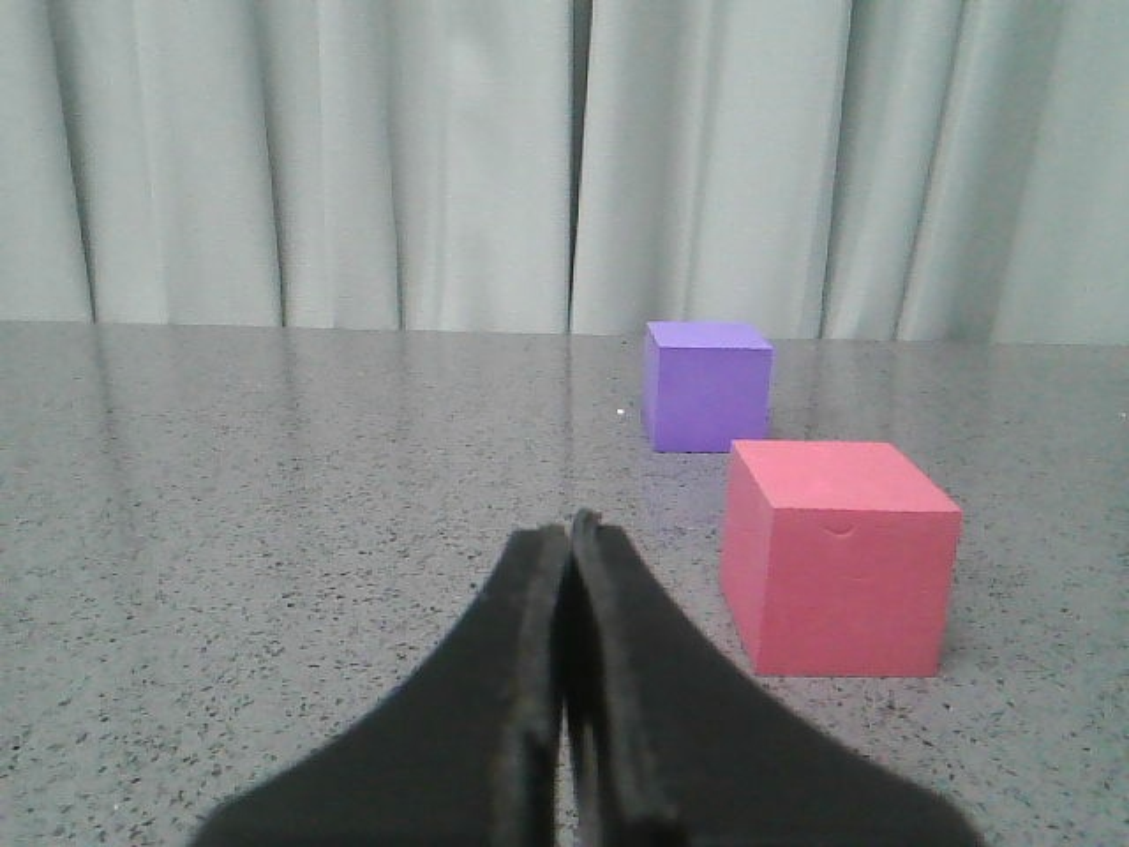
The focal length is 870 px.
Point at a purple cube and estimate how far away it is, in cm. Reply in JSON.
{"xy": [706, 385], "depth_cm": 46.5}
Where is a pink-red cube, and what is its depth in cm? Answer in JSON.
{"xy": [837, 554], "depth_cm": 27.4}
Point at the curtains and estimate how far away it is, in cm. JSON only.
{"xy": [318, 159], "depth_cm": 68.3}
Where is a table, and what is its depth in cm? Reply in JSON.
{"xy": [265, 528], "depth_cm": 37.9}
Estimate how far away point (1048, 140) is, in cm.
67.5
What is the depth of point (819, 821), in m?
0.051
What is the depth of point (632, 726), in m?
0.067
